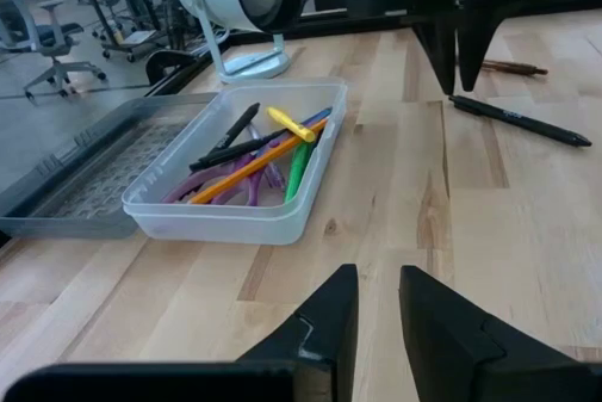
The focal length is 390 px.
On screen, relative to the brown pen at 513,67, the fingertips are lower.
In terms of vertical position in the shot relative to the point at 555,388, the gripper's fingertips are further up.
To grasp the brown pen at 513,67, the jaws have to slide right.
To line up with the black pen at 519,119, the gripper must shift right.
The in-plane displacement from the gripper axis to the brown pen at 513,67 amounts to 17.9 centimetres right and 6.2 centimetres up.
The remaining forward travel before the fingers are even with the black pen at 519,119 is 25.5 centimetres.
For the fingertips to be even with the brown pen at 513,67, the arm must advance 36.4 centimetres.
